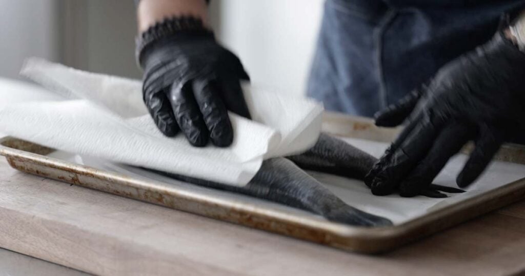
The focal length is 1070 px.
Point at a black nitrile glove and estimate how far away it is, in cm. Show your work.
Pixel: (194, 87)
Endpoints: (163, 37), (227, 145)
Size in pixels = sqrt((227 - 163)**2 + (145 - 37)**2) = 126 px
Physical size ~ 15.5 cm
Depth = focal length * physical size / size in pixels = 1070 * 15.5 / 126 = 131.6 cm
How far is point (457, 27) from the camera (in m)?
1.709
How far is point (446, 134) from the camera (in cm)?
125.0
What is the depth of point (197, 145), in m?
1.267
